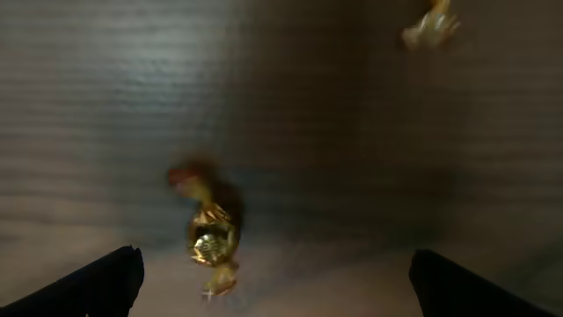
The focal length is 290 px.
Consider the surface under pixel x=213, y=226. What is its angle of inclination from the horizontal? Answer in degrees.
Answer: 21
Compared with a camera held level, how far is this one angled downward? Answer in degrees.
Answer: 72
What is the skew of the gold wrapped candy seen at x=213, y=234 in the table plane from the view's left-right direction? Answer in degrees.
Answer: 82
